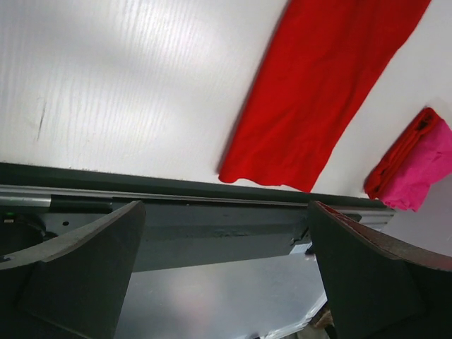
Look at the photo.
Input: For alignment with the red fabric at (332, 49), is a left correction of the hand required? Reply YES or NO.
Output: NO
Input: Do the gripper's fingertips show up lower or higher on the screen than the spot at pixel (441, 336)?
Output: higher
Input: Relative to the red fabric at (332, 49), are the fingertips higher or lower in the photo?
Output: lower
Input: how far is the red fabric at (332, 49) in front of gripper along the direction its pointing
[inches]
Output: 10.0 inches
